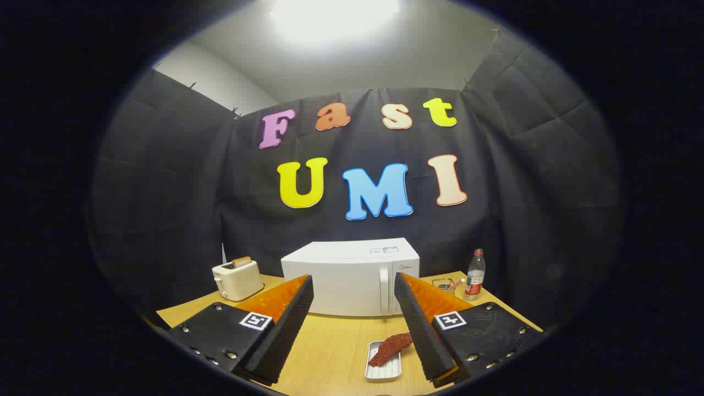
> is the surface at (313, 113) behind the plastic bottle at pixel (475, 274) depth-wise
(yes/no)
yes
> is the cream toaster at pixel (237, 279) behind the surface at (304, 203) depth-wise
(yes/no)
no
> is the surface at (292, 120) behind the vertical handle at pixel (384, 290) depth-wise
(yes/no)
yes
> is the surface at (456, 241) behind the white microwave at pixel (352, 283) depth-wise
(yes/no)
yes
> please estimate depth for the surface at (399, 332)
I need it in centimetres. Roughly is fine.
The camera is 36 centimetres from the surface at (399, 332).
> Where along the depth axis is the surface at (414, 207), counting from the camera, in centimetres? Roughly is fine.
Roughly 86 centimetres.
